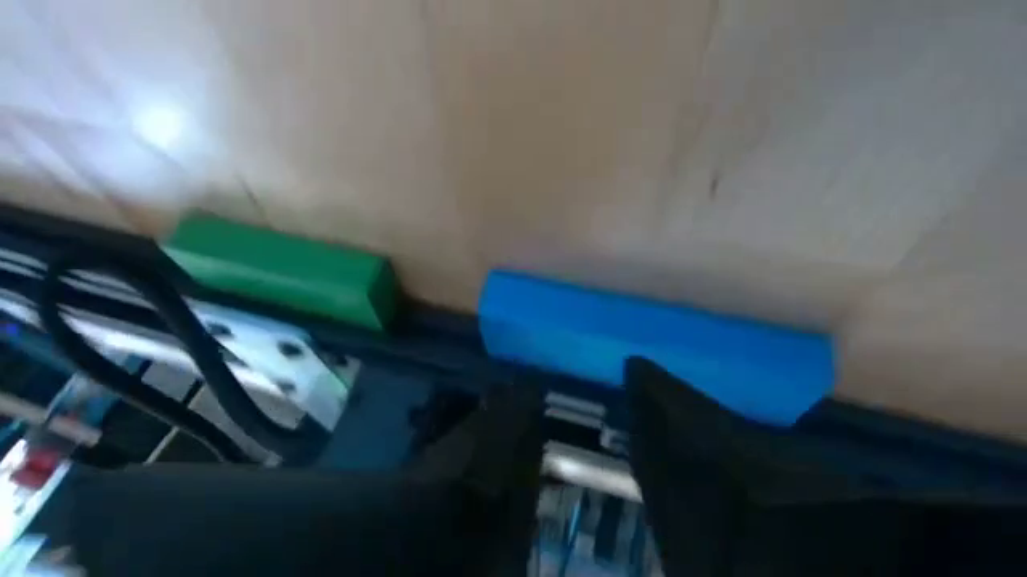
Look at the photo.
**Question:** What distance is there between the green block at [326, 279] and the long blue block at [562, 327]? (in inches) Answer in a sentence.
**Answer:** In the real scene, the green block at [326, 279] and the long blue block at [562, 327] are separated by 3.0 in, point to point.

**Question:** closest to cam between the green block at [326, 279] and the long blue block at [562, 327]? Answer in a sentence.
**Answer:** Between the green block at [326, 279] and the long blue block at [562, 327], the one that comes first in depth is the long blue block.

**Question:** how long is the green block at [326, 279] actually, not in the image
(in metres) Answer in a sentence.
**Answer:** At its longest, the green block at [326, 279] measures roughly 0.078 m.

